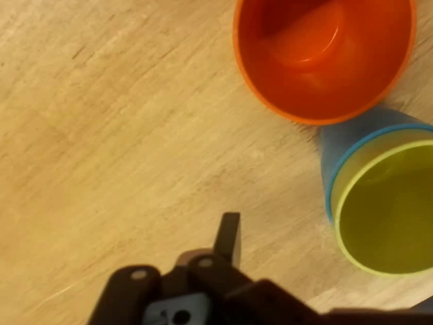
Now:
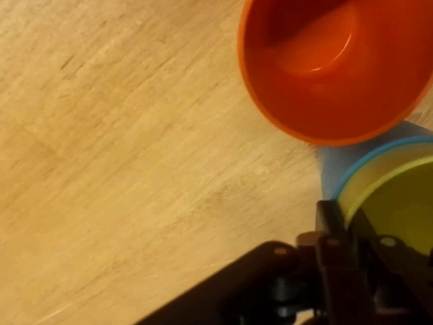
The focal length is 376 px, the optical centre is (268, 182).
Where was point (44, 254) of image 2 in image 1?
[54, 233]
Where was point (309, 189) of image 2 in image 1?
[302, 172]
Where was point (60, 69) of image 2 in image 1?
[72, 59]
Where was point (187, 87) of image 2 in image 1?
[188, 76]
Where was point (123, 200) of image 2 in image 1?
[128, 182]
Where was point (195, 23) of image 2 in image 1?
[196, 17]
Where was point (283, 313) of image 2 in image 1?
on the gripper
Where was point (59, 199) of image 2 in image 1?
[69, 180]
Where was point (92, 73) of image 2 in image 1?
[101, 63]
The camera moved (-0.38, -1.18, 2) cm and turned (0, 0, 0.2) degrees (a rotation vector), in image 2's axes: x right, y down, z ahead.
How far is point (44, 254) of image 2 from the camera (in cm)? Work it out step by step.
Same point in image 1: (54, 233)
Lens distortion: small
With the camera's turn undone = (54, 233) rotated by (0, 0, -0.2) degrees = (54, 234)
Parallax in y = 234 - 254 = -20 px
Pixels from centre = 234 - 182 = 52 px
Depth = (focal length × move down - pixels from centre × move ahead) / parallax = (376 × (-1.18) - 52 × 2) / (-20) = (-443.68 - 104) / (-20) = -547.68 / (-20) = 27.4 cm
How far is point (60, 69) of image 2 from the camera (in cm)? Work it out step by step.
Same point in image 1: (72, 59)
Lens distortion: small
With the camera's turn undone = (72, 59) rotated by (0, 0, -0.2) degrees = (72, 60)
Parallax in x = 72 - 60 = 12 px
Pixels from centre = 72 - 268 = -196 px
Depth = (focal length × move right - pixels from centre × move ahead) / parallax = (376 × (-0.38) - (-196) × 2) / 12 = (-142.88 - (-392)) / 12 = 249.12 / 12 = 20.8 cm
